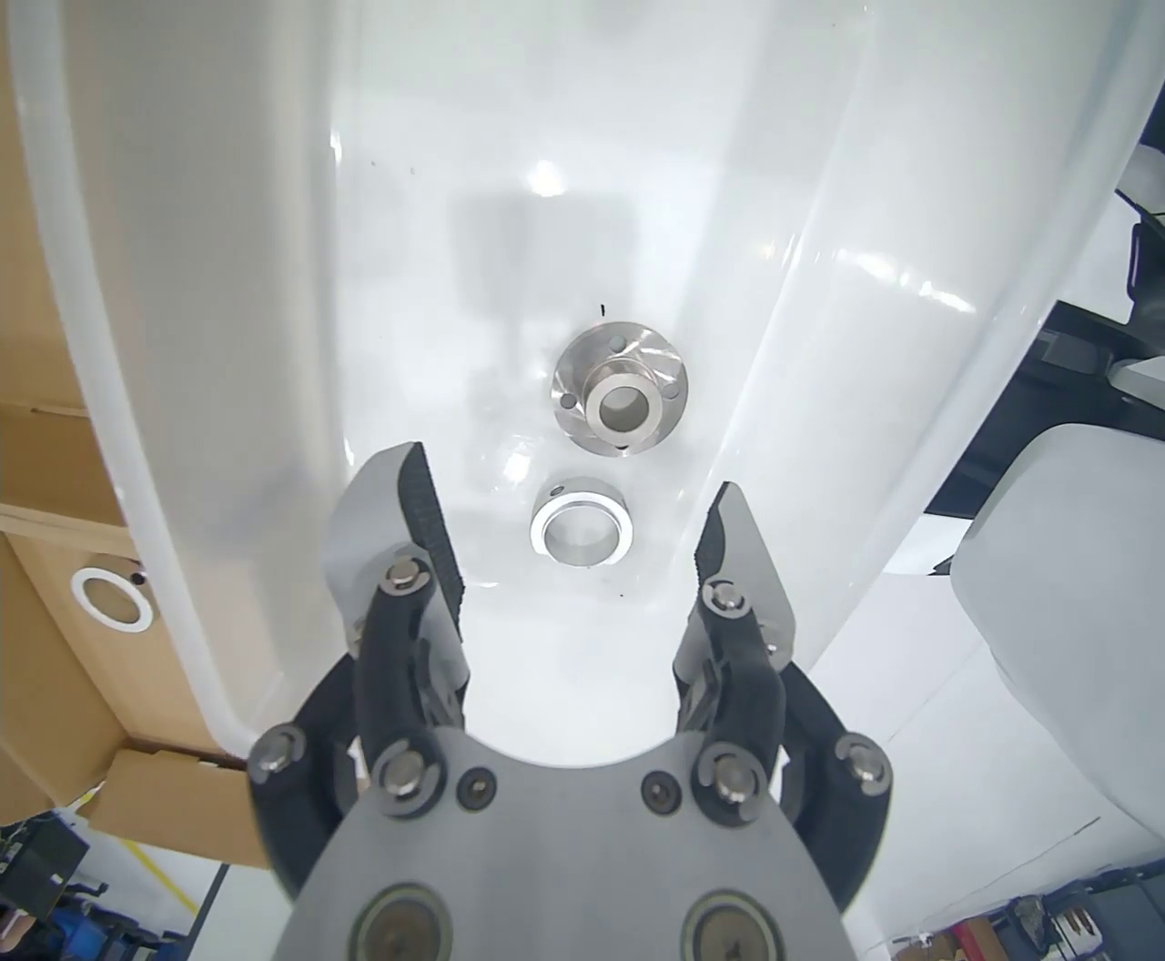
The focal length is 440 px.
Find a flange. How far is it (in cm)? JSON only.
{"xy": [621, 406], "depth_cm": 17.0}
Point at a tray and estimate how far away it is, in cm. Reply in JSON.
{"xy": [137, 365], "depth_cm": 9.3}
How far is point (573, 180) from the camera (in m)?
0.151
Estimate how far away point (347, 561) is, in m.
0.091
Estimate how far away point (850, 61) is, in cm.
13.2
